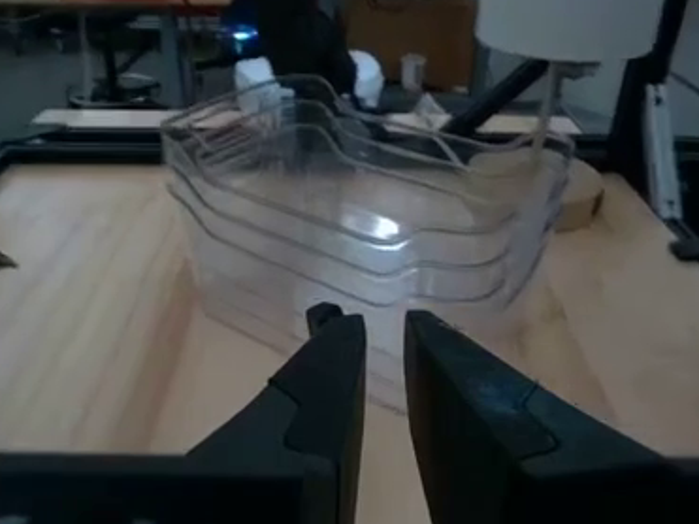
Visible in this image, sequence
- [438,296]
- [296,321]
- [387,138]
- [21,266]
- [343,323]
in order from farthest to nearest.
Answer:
1. [387,138]
2. [21,266]
3. [296,321]
4. [438,296]
5. [343,323]

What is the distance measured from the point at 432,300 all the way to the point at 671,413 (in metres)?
0.198

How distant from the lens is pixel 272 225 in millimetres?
389

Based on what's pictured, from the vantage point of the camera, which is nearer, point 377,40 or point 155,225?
point 155,225

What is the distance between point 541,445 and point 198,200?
385 mm

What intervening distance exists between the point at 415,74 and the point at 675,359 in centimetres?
192.1

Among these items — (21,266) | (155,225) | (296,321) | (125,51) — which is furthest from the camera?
(125,51)

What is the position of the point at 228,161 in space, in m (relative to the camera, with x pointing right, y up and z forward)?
(-0.099, 0.082, 0.494)

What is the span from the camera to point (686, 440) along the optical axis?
0.388 m

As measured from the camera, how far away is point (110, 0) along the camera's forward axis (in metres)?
2.010

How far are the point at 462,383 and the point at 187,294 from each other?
44.6 cm

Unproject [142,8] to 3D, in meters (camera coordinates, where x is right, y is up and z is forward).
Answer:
(-0.722, 0.882, 2.065)

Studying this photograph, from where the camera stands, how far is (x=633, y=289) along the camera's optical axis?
1.734ft

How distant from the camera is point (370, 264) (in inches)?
13.91

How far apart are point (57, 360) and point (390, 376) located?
0.766 feet

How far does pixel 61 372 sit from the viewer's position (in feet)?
1.368

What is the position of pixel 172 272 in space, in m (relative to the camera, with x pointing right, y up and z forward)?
(-0.154, -0.009, 0.527)

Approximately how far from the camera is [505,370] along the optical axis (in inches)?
3.21

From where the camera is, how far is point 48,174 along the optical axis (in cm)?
68.6

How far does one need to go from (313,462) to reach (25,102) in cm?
387.8

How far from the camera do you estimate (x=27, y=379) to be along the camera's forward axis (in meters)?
0.409

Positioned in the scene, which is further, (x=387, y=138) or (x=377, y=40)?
(x=377, y=40)

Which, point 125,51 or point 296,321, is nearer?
point 296,321
